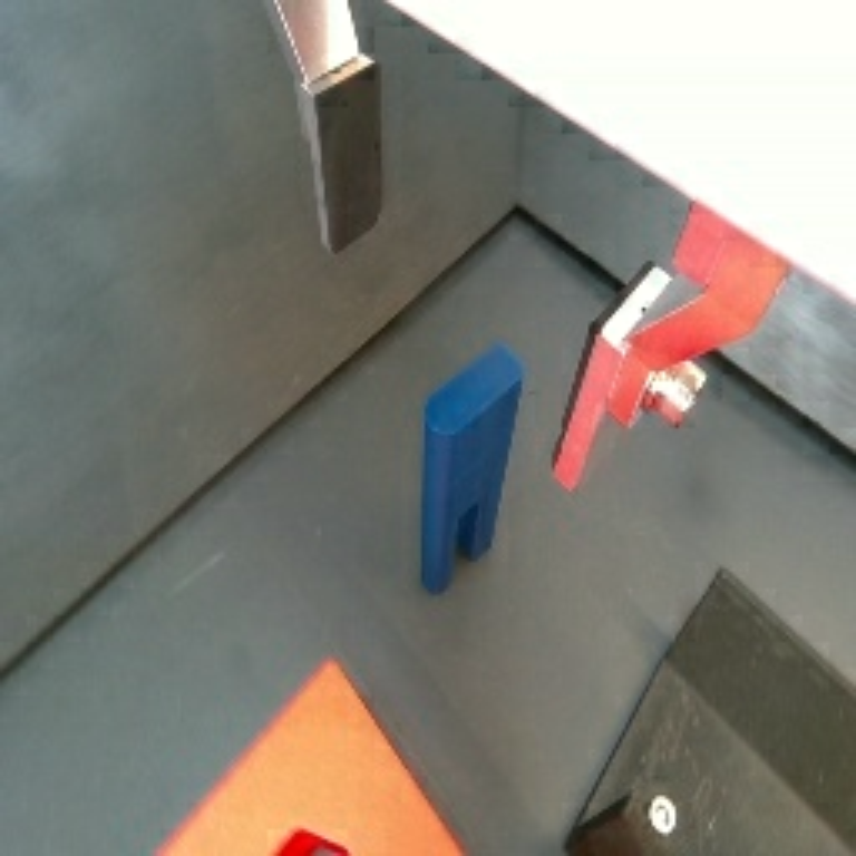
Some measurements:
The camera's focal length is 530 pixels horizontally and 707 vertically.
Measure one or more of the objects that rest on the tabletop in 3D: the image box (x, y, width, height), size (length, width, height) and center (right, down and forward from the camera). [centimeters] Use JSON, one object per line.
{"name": "blue plastic block", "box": [421, 344, 101, 251], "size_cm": [3.9, 1.6, 10.0], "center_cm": [1.4, 2.2, 22.4]}

